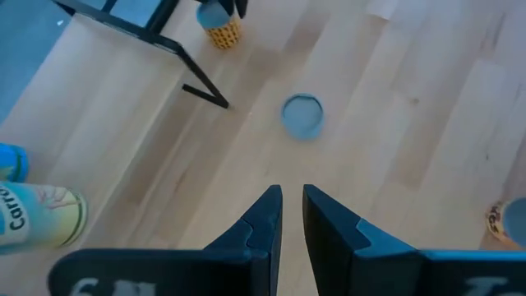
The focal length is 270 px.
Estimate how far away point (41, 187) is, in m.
0.266
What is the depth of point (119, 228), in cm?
44.4
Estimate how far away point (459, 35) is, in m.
0.416
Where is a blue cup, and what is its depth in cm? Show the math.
Position in the image: (302, 117)
Edges: (302, 94), (302, 140)
Span in pixels = 140 - 94 = 46 px
True span ≈ 7.1 cm
Depth = focal length · true span / span in pixels = 270 · 7.1 / 46 = 41.7 cm
